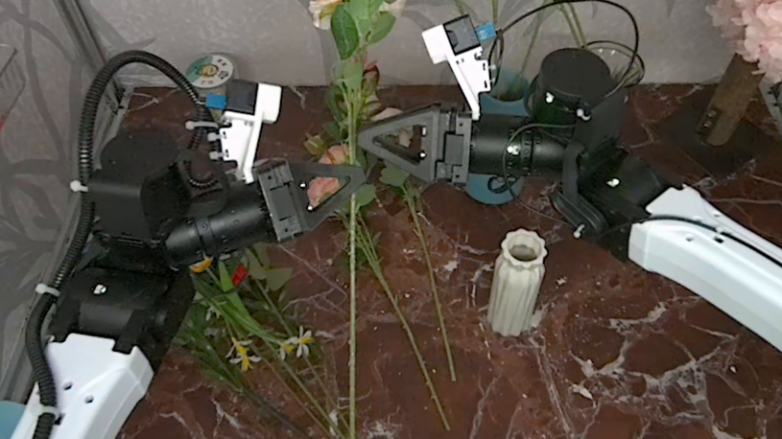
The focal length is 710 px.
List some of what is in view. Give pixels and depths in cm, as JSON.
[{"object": "small white yellow flowers", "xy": [237, 356], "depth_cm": 85.3}]
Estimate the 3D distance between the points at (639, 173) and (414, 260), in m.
0.48
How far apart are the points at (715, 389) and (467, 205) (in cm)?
41.5
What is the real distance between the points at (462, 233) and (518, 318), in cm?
18.1
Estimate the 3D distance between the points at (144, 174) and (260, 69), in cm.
75.9
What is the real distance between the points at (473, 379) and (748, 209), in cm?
50.8
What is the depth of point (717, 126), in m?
1.11
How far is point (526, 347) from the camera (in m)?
0.93
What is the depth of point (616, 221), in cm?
56.9
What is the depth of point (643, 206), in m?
0.57
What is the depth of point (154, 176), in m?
0.52
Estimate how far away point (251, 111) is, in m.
0.61
